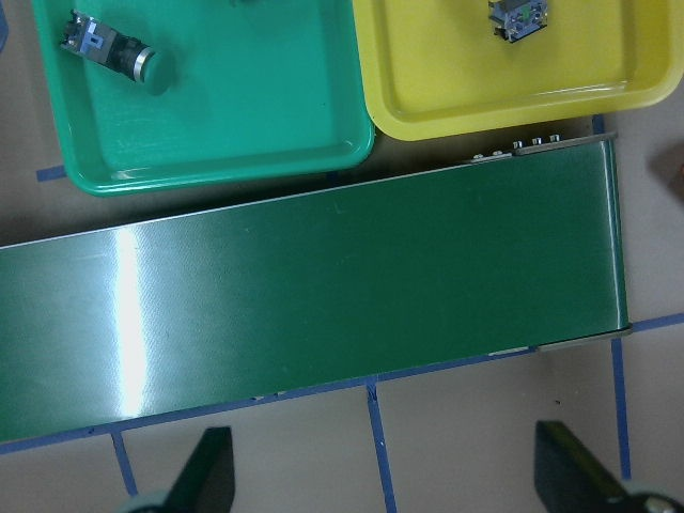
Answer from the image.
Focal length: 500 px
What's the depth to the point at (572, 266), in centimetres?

39

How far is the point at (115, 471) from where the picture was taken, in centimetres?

48

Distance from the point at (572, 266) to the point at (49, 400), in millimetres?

423

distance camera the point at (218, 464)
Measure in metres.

0.13

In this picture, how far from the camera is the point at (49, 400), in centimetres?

39

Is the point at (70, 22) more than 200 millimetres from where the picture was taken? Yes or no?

Yes

